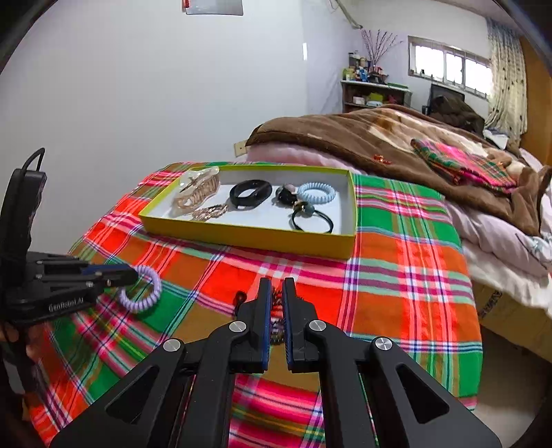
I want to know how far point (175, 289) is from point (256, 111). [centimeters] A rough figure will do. 133 centimeters
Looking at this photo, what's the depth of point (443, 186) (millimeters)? 363 millimeters
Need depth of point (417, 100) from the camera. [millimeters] 1628 millimeters
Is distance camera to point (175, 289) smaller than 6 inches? no
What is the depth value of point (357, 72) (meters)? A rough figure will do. 1.70 meters
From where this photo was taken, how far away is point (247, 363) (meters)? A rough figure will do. 0.06 meters
